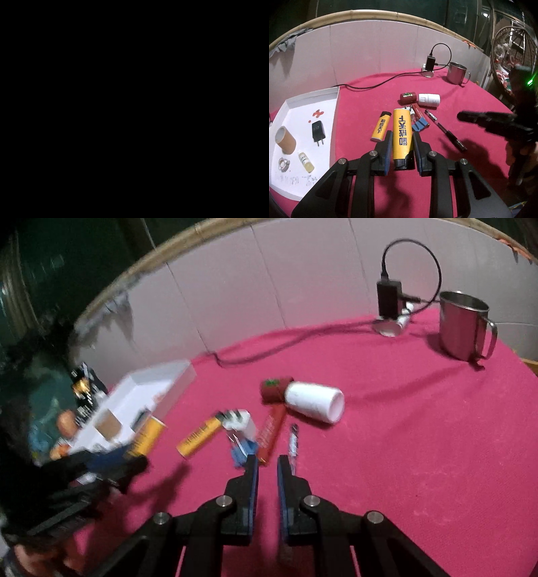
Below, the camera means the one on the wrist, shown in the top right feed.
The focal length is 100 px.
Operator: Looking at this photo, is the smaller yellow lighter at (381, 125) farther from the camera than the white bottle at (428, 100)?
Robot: No
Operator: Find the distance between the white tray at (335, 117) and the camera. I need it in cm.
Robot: Approximately 19.9 cm.
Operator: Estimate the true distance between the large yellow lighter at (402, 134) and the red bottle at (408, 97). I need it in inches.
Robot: Roughly 6.9 in.
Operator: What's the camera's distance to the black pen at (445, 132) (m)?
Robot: Around 0.222 m.
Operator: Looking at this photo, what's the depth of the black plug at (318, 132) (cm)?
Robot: Its depth is about 16.2 cm.
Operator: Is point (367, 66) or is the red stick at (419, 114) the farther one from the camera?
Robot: Point (367, 66) is more distant.
